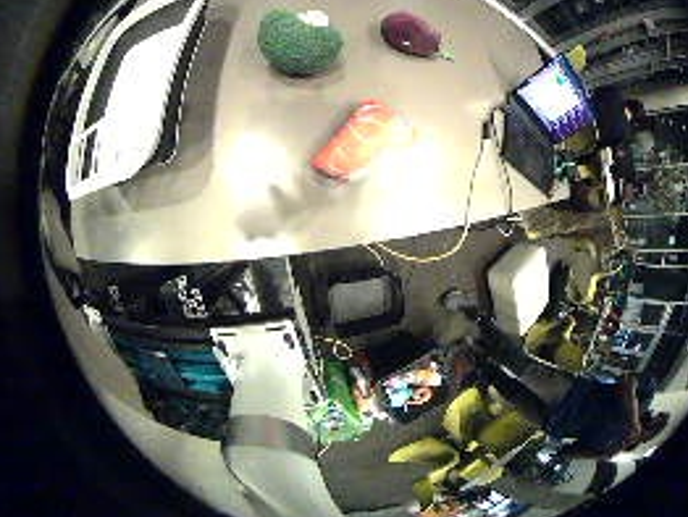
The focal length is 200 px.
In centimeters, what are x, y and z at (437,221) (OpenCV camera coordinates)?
(19.3, -7.1, 37.5)

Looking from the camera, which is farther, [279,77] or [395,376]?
[395,376]

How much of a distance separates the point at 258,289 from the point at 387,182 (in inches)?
21.54

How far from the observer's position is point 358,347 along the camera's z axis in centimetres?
117.7

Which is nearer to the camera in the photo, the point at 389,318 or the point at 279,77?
the point at 279,77

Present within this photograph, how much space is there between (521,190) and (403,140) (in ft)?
1.555

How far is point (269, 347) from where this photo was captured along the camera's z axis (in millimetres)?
292

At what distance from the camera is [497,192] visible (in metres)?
0.396

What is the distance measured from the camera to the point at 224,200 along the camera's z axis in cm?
29.6

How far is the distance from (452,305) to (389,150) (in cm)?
125.0

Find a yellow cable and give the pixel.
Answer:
(426, 261)

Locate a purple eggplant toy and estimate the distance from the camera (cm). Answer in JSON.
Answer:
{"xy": [413, 35], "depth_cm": 20.0}

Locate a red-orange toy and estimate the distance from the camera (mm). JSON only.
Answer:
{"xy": [358, 140], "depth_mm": 250}

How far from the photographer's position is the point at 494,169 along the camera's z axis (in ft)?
1.244

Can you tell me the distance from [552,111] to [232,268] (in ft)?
3.862

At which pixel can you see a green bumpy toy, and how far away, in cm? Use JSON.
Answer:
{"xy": [300, 40], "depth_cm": 17.1}

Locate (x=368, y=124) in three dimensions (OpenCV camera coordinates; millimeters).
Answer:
(29, -194, 244)

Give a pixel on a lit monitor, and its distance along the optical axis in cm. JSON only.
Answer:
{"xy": [550, 101], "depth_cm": 25.2}

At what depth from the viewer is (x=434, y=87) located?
29.8 centimetres

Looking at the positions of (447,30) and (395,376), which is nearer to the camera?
(447,30)

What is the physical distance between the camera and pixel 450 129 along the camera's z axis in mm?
330

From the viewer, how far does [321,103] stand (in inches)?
10.99

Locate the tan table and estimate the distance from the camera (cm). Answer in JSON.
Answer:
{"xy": [253, 174], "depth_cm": 29.4}
